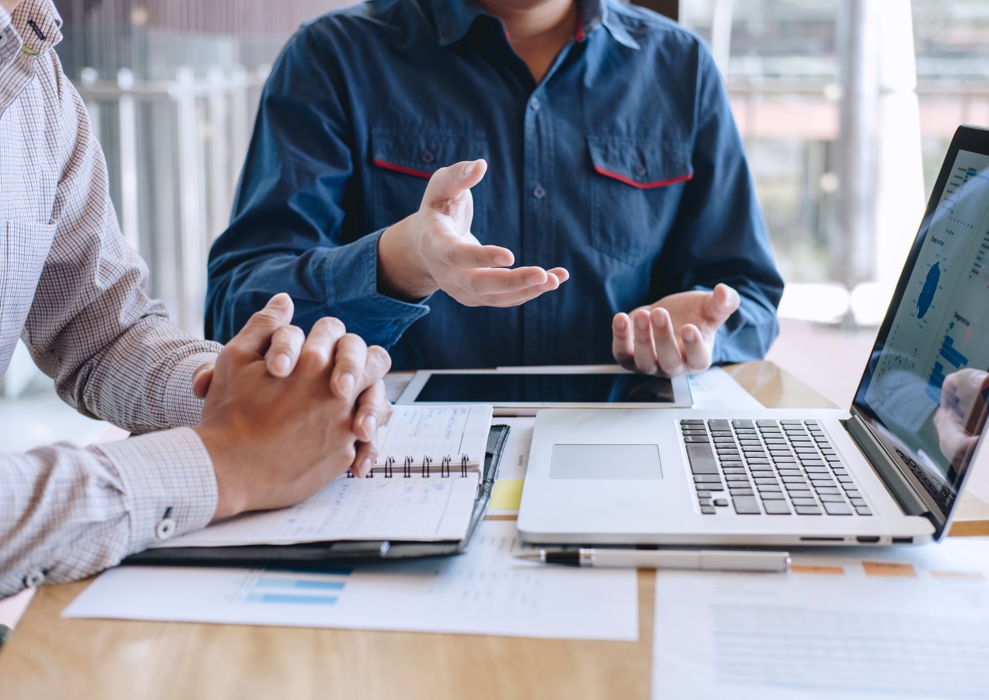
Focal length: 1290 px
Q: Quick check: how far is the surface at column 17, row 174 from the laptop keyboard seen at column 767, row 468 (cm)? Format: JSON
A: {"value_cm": 55.9}
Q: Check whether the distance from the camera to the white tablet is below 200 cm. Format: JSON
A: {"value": true}
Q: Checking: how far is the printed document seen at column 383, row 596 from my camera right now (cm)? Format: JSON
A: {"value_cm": 65.7}
